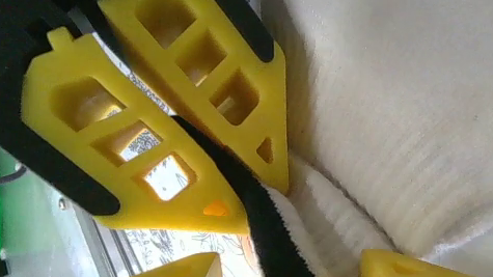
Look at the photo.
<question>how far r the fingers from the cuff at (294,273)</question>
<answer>9 mm</answer>
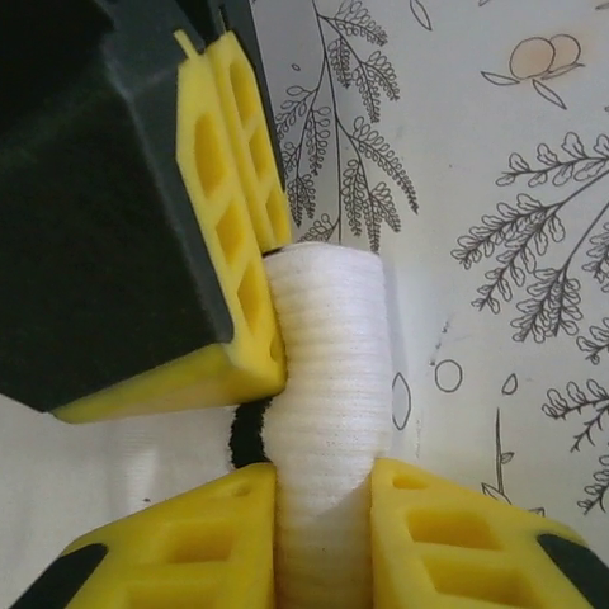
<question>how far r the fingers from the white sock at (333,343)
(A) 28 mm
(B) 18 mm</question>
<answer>A</answer>
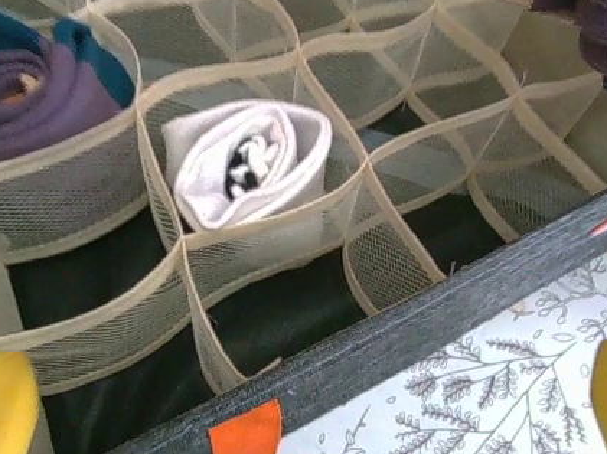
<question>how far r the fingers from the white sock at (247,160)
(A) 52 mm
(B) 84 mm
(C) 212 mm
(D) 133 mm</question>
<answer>D</answer>
